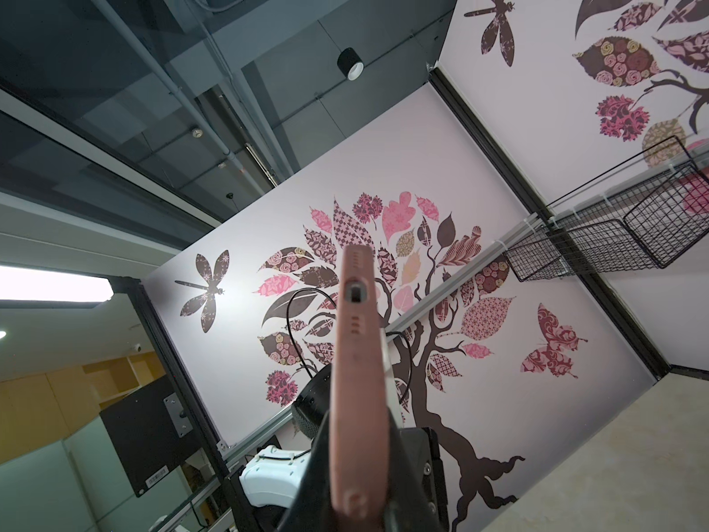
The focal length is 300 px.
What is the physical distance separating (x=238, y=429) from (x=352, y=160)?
74.8cm

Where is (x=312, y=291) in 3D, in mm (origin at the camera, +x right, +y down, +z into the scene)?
(-115, 62, 827)

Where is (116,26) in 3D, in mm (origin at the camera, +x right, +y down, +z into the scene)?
(-1173, -1109, 1437)

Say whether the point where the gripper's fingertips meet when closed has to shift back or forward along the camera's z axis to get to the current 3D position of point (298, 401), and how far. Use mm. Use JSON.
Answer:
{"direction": "forward", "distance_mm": 222}

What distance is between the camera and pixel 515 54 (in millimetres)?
626

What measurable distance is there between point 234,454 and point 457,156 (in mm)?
950

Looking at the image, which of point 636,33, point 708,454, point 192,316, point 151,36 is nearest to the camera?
point 636,33

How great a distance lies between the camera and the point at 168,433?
2.818ft

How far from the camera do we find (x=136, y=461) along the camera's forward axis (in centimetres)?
80.4

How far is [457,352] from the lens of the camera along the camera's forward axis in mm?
796

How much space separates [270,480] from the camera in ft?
1.44

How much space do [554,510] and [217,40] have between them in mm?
2677

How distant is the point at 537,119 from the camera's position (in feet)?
2.21

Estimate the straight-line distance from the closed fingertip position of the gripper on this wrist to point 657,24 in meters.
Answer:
0.66

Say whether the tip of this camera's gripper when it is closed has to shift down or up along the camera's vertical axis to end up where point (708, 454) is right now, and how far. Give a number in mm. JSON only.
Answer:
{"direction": "down", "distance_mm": 253}

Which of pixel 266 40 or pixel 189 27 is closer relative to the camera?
pixel 189 27

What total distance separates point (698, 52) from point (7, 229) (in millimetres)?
3068

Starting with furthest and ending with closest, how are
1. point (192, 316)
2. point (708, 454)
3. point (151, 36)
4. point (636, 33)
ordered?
point (151, 36) > point (192, 316) > point (708, 454) > point (636, 33)

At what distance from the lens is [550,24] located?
0.53 meters

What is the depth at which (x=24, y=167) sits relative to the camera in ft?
6.45

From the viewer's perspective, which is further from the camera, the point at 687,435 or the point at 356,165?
the point at 356,165

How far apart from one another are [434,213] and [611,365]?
1.914ft

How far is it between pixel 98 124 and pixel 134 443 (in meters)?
2.05

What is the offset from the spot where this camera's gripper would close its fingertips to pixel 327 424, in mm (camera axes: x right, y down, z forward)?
(-8, -5, -11)

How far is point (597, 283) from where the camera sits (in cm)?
77.6

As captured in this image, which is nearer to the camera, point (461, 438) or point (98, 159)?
point (461, 438)

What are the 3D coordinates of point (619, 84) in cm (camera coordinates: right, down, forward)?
(45.7, -29.3, 49.5)
